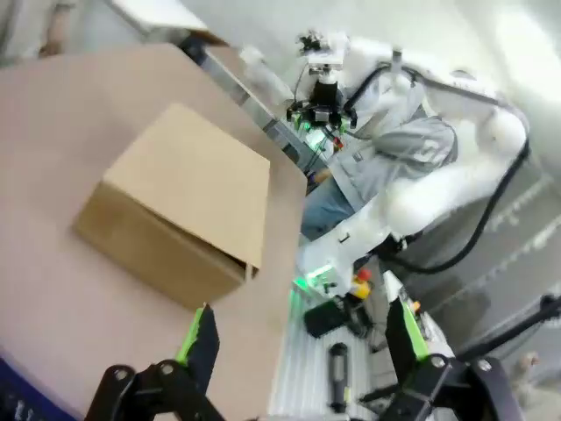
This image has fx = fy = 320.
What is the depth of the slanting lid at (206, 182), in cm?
38.6
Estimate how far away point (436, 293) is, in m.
3.016
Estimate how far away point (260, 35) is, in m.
2.863
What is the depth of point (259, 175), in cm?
45.9
